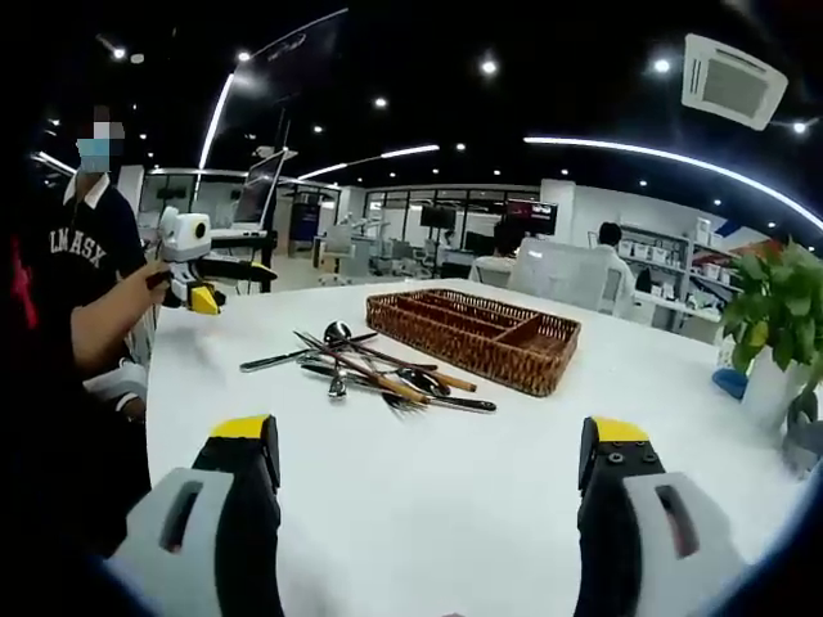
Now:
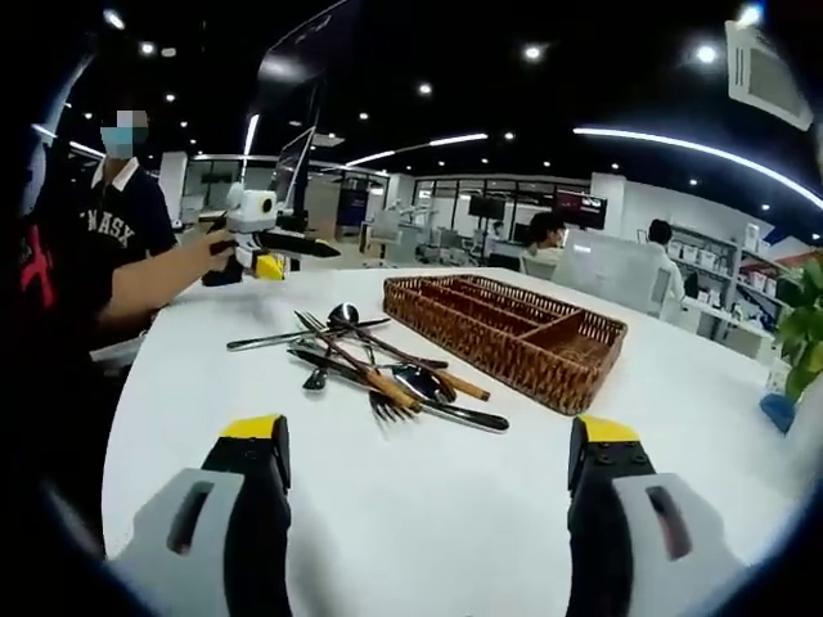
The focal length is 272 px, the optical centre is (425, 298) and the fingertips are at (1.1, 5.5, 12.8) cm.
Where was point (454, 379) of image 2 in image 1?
[447, 378]
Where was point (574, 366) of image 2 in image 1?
[540, 358]
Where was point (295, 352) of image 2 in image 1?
[308, 367]
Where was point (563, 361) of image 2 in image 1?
[531, 354]
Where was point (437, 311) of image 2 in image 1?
[421, 323]
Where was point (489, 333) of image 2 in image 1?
[468, 338]
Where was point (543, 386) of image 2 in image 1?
[517, 376]
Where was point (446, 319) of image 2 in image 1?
[429, 329]
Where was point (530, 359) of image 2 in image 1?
[504, 356]
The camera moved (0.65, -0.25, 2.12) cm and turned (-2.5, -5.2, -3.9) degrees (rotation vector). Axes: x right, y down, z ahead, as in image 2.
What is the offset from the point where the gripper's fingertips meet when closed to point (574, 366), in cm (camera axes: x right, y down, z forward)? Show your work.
In image 1: (540, 358)
Lens distortion: too large to triangulate
Estimated depth: about 25.1 cm
Right of the camera: about 15.8 cm
Down from the camera: about 7.3 cm
Offset = (right, down, depth) - fingertips = (15.8, 7.3, 25.1) - (1.1, 5.5, 12.8) = (14.7, 1.8, 12.3) cm
Between the fingers? no
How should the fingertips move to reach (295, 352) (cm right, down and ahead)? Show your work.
In image 1: (308, 367)
Lens distortion: too large to triangulate
Estimated depth: about 28.6 cm
Right of the camera: about -15.2 cm
Down from the camera: about 6.3 cm
Offset = (right, down, depth) - fingertips = (-15.2, 6.3, 28.6) - (1.1, 5.5, 12.8) = (-16.3, 0.8, 15.8) cm
Between the fingers? no
